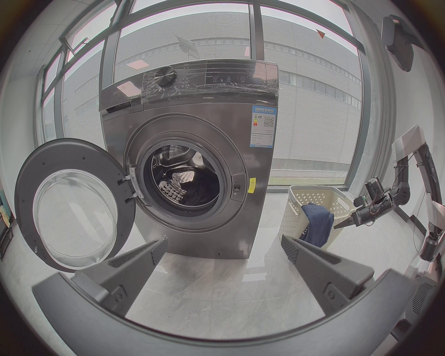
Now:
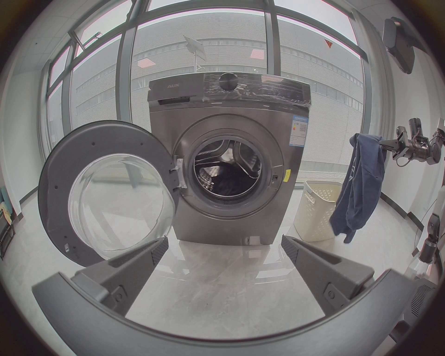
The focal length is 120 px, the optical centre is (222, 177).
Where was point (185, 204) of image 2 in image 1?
[145, 214]
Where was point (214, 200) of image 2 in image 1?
[176, 211]
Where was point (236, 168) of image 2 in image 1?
[208, 174]
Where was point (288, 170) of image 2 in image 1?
[252, 179]
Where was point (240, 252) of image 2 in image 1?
[211, 265]
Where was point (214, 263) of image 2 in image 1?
[182, 275]
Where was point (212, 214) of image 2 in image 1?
[174, 225]
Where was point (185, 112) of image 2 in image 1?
[128, 118]
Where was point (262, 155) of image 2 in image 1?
[218, 161]
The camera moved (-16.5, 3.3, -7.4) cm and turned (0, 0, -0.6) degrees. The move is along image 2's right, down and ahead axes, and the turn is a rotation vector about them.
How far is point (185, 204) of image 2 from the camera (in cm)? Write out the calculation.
In image 1: (145, 214)
Lens distortion: too large to triangulate
Estimated depth: about 53.6 cm
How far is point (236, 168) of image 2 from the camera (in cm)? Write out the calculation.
In image 1: (208, 174)
Lens distortion: small
With the camera's turn undone = (208, 174) rotated by (0, 0, 0.6) degrees = (208, 174)
Shift in x = 208 - 236 = -28 px
Pixels from centre = 208 - 222 = -14 px
Depth = (focal length * move right - pixels from centre * move ahead) / shift = (120 * (-16.5) - (-14) * (-7.4)) / (-28) = (-1980 - 103.6) / (-28) = -2083.6 / (-28) = 74.4 cm
